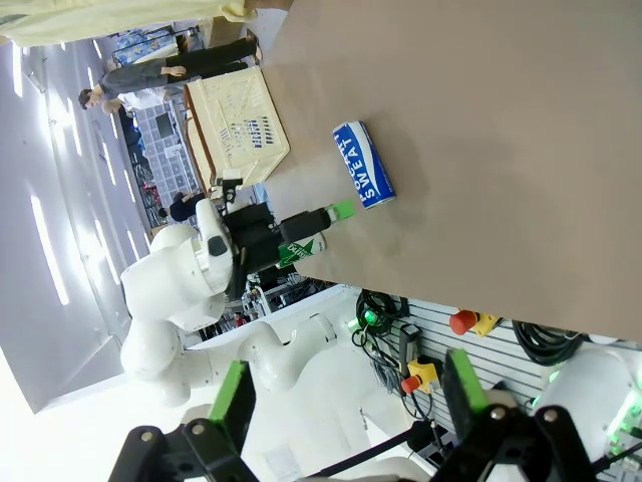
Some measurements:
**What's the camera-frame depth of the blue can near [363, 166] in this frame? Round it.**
It's about 51 cm away.

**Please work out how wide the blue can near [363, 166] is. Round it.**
5 cm wide.

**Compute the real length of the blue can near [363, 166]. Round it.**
Estimated 13 cm.

